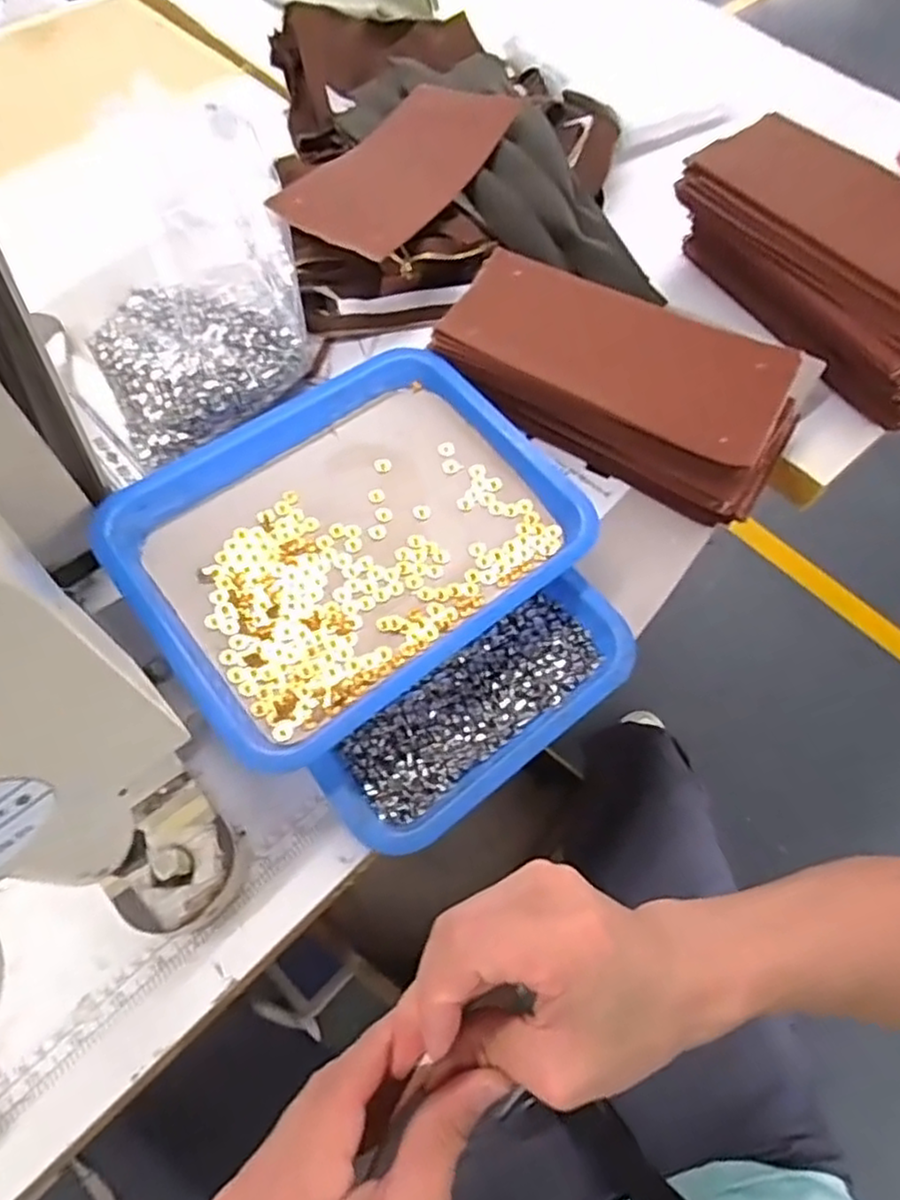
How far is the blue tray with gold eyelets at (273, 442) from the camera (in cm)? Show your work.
Edges: (167, 662), (506, 418)
True span ≈ 28.1 cm
Span in the image = √((506 - 167)² + (662 - 418)²) = 418 px
Focal length ≈ 690 px
Depth = focal length · true span / span in the image = 690 · 28.1 / 418 = 46.4 cm
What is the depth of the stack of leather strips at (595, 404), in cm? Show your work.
Edges: (463, 294), (782, 451)
True span ≈ 28.1 cm
Span in the image = √((782 - 463)² + (451 - 294)²) = 356 px
Depth = focal length · true span / span in the image = 690 · 28.1 / 356 = 54.5 cm
